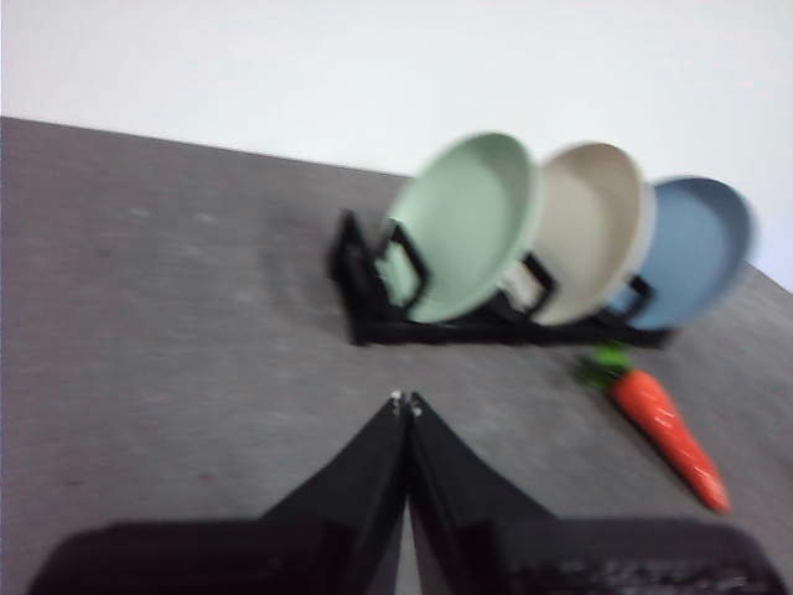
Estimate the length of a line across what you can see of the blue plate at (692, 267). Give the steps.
Real size ~ 17.8 cm
Edge pixels: (683, 323), (710, 180)
Size in the image = sqrt((710 - 683)**2 + (323 - 180)**2) = 146 px
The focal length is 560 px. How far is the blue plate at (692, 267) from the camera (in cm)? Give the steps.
Depth = focal length * real size / size in the image = 560 * 17.8 / 146 = 68.3 cm
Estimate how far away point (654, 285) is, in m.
0.664
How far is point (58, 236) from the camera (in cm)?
51.0
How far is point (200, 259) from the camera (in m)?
0.547
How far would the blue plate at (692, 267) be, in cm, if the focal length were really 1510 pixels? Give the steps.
Depth = focal length * real size / size in the image = 1510 * 17.8 / 146 = 184.1 cm
